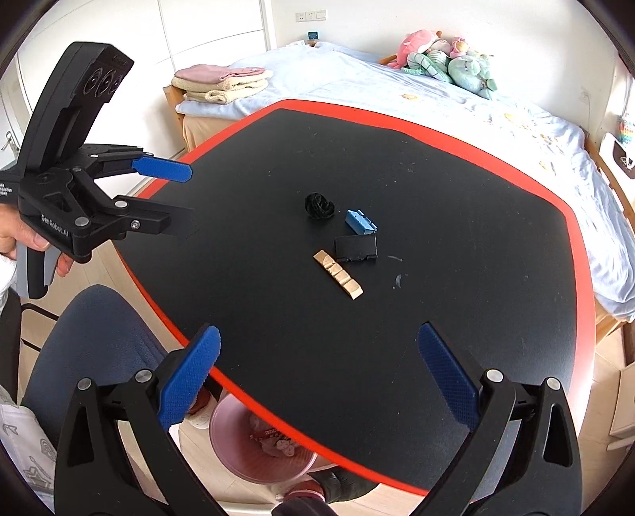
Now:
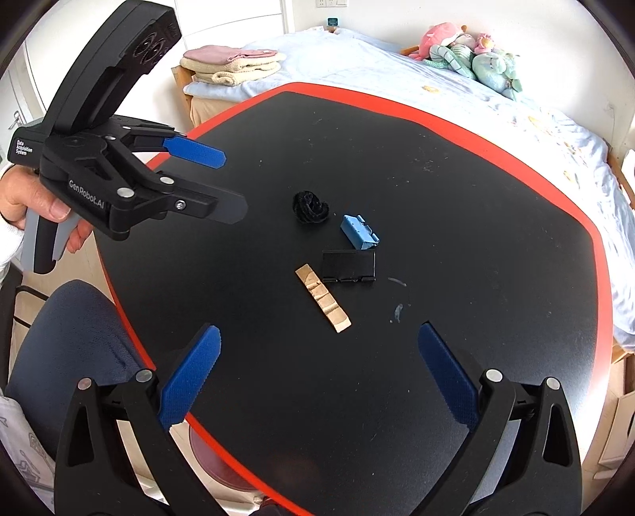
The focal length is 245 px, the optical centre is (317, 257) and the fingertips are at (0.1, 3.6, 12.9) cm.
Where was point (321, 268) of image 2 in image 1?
[334, 252]
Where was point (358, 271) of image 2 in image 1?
[364, 251]
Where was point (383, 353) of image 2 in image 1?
[391, 312]
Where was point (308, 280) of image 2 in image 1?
[324, 261]
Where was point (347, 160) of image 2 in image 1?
[343, 167]
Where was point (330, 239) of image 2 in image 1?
[338, 229]
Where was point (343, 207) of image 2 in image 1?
[345, 205]
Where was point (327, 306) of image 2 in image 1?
[342, 279]
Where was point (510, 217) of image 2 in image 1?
[486, 204]
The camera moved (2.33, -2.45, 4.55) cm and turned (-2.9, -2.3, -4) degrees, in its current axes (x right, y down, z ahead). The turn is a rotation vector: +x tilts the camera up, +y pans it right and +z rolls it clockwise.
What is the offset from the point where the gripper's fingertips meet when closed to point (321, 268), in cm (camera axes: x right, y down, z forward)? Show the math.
Match in image 1: (334, 252)
Lens distortion: small
With the camera's turn undone = (334, 252) rotated by (2.9, 2.3, 4) degrees = (345, 241)
Disparity in y = 241 - 268 = -27 px
Pixels from centre = 241 - 257 = -16 px
Depth = (focal length * move down - pixels from centre * move ahead) / disparity = (245 * (-2.45) - (-16) * 4.55) / (-27) = (-600.25 - (-72.8)) / (-27) = -527.45 / (-27) = 19.5 cm
Right of the camera = (x - centre x) * depth / focal length = (321 - 317) * 19.5 / 245 = 0.3 cm
Down from the camera = (y - centre y) * depth / focal length = (268 - 257) * 19.5 / 245 = 0.9 cm
From the fingertips = (right, down, depth) - fingertips = (0.3, 0.9, 19.5) - (0.1, 3.6, 12.9) = (0.2, -2.7, 6.6) cm
Between the fingers? no
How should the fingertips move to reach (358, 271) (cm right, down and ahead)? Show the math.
Match in image 1: (364, 251)
Lens distortion: small
With the camera's turn undone = (364, 251) rotated by (2.9, 2.3, 4) degrees = (375, 242)
Disparity in y = 242 - 271 = -29 px
Pixels from centre = 242 - 257 = -15 px
Depth = (focal length * move down - pixels from centre * move ahead) / disparity = (245 * (-2.45) - (-15) * 4.55) / (-29) = (-600.25 - (-68.25)) / (-29) = -532 / (-29) = 18.3 cm
Right of the camera = (x - centre x) * depth / focal length = (358 - 317) * 18.3 / 245 = 3.1 cm
Down from the camera = (y - centre y) * depth / focal length = (271 - 257) * 18.3 / 245 = 1.0 cm
From the fingertips = (right, down, depth) - fingertips = (3.1, 1.0, 18.3) - (0.1, 3.6, 12.9) = (3.0, -2.6, 5.4) cm
Between the fingers? no
